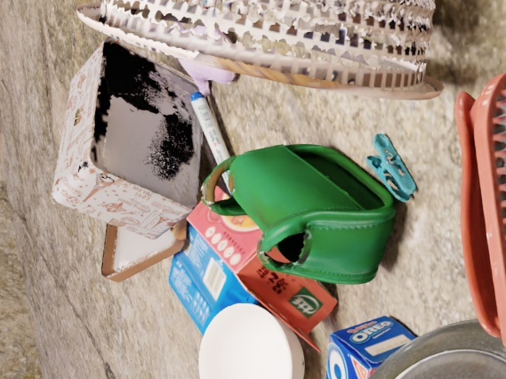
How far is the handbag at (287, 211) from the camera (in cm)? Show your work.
Endpoints: (202, 201), (395, 201)
Real size ≈ 14.6 cm
Size in pixels = 395 - 202 = 193 px
Focal length ≈ 820 px
Distance = focal length · real size / size in pixels = 820 · 14.6 / 193 = 62.0 cm
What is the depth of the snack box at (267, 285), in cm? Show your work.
Endpoints: (196, 206), (321, 321)
Real size ≈ 14.8 cm
Size in pixels = √((321 - 196)² + (321 - 206)²) = 170 px
Distance = focal length · real size / size in pixels = 820 · 14.8 / 170 = 71.4 cm
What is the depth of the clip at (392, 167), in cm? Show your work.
Endpoints: (372, 140), (408, 200)
Real size ≈ 5.1 cm
Size in pixels = √((408 - 372)² + (200 - 140)²) = 70 px
Distance = focal length · real size / size in pixels = 820 · 5.1 / 70 = 59.7 cm
